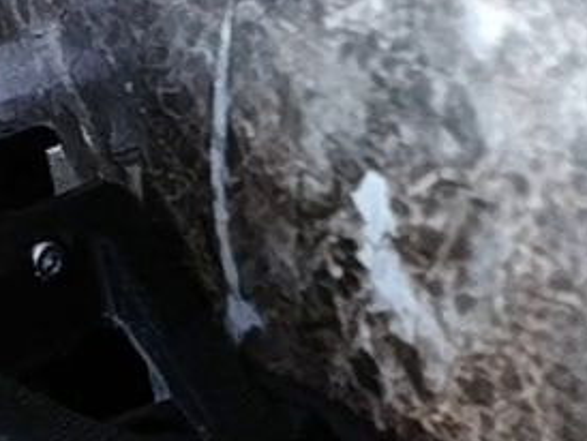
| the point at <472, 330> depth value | 6.5 cm |
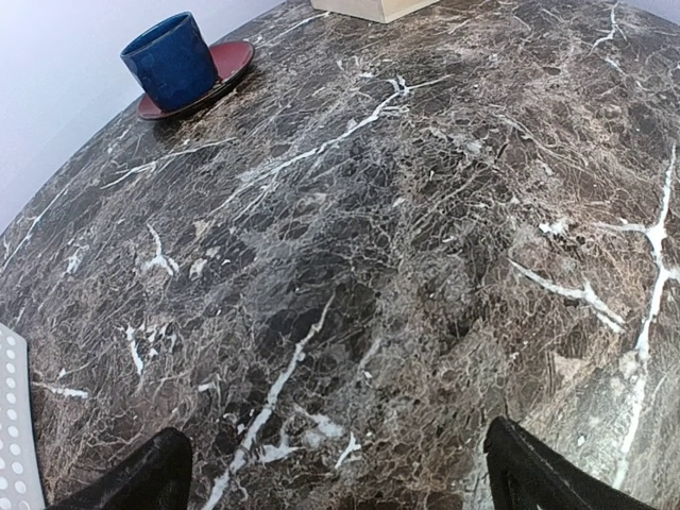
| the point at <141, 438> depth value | 17.6 cm |
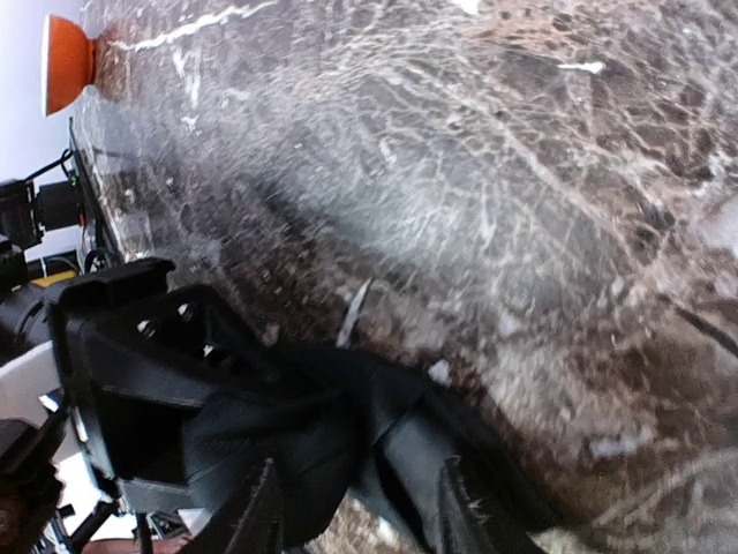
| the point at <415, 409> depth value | 10.0 cm |
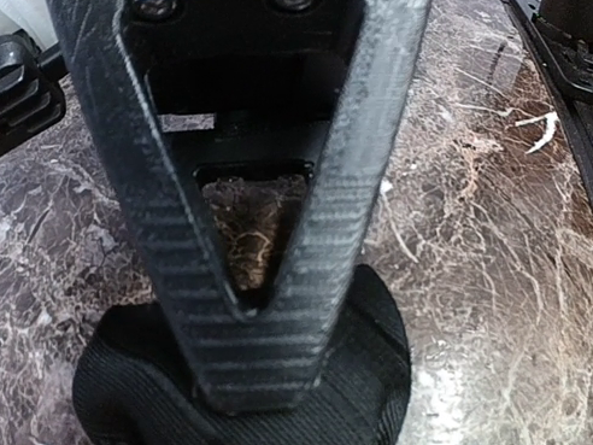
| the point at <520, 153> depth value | 17.9 cm |
